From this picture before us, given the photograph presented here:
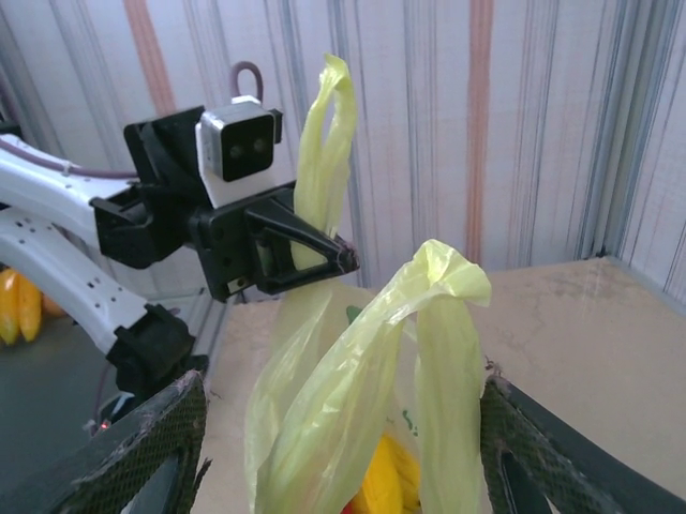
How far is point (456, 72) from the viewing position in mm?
693

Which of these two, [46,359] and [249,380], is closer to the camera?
[249,380]

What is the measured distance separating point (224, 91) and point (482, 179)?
0.481 meters

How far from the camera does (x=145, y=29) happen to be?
0.644m

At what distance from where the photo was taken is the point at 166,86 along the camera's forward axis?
2.241 feet

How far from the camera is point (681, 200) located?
2.138ft

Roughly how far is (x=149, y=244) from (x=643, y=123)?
784mm

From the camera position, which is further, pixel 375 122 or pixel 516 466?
pixel 375 122

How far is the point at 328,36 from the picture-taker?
661 mm

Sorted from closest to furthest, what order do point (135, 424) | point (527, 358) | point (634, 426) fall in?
point (135, 424) < point (634, 426) < point (527, 358)

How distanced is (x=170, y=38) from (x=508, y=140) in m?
0.587

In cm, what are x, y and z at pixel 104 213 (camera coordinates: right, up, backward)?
(-21.2, 3.7, -37.7)

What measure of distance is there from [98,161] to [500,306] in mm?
733

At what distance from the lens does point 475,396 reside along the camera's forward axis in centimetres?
8.8

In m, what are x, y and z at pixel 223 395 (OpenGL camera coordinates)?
(-0.163, -0.198, -0.588)

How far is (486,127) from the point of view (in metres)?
0.737

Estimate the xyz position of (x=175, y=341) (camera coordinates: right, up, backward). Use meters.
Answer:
(-0.202, -0.106, -0.513)

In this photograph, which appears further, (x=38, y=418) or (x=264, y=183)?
(x=38, y=418)

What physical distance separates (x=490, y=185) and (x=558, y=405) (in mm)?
418

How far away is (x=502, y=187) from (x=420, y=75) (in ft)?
0.855

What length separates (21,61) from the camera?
0.659 meters

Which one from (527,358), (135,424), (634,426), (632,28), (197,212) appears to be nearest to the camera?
(135,424)

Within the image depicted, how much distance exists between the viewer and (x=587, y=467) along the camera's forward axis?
5.7 centimetres
